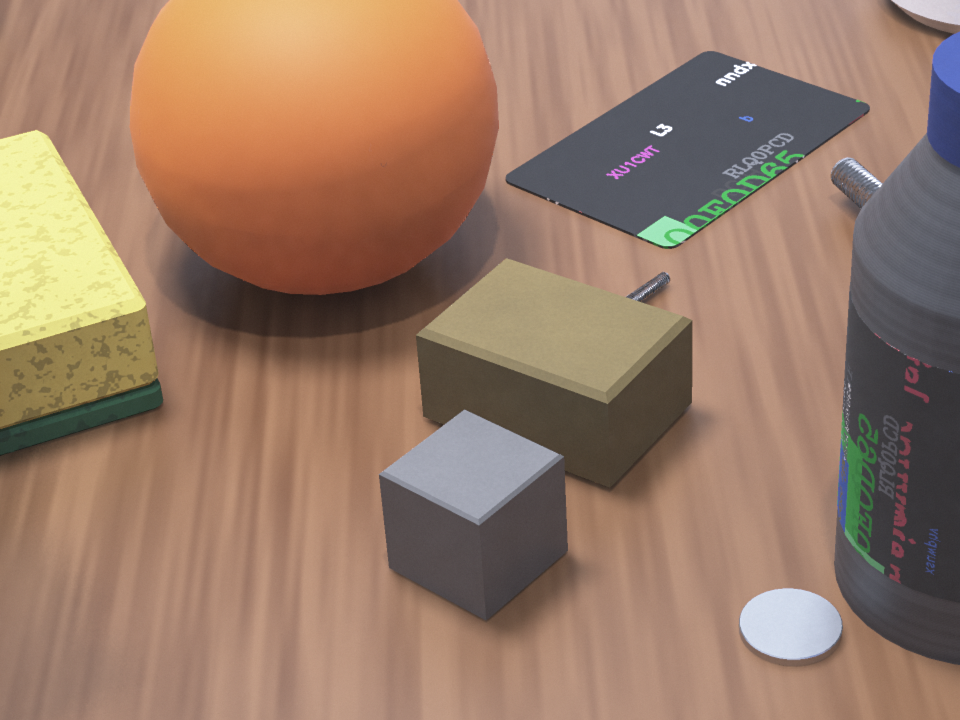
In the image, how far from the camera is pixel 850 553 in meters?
0.382

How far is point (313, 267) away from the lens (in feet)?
1.485

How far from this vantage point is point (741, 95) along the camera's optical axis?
54.8 centimetres

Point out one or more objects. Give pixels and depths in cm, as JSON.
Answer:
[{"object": "coin", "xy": [790, 627], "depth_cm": 38.2}]

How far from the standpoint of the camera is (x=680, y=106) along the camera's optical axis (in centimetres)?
54.5

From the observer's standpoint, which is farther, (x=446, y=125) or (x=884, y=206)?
(x=446, y=125)

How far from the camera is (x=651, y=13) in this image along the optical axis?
59.1 centimetres

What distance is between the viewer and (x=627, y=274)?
48.4 centimetres

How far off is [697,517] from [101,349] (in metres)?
0.130

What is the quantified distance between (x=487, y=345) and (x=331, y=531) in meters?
0.049

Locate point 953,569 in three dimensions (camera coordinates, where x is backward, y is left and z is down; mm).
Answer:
(-363, -83, 37)

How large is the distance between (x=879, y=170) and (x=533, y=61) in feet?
0.353

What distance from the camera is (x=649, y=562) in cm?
40.2

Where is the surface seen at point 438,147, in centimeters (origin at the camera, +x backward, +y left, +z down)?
(-44.6, 0.9, -4.6)

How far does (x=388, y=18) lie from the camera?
44.2cm

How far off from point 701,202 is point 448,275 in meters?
0.067

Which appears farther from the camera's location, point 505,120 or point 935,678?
point 505,120

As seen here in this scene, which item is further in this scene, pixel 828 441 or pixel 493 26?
pixel 493 26
